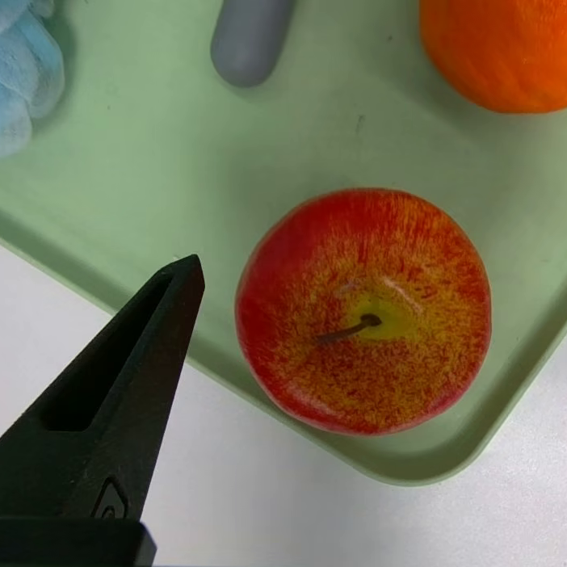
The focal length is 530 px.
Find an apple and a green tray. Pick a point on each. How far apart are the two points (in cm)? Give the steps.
Apple: pixel (362, 300), depth ≈ 13.8 cm
Green tray: pixel (171, 160), depth ≈ 20.5 cm
Difference in the image plane ≈ 9.2 cm
Depth difference = 20.5 − 13.8 = 6.7 cm
Distance = √(difference in the image plane² + depth difference²) = √(9.2² + 6.7²) = 11.4 cm
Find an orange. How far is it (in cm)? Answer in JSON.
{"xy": [527, 55], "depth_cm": 13.8}
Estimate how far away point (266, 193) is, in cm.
20.5
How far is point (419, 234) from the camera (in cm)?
13.7
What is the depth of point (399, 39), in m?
0.20
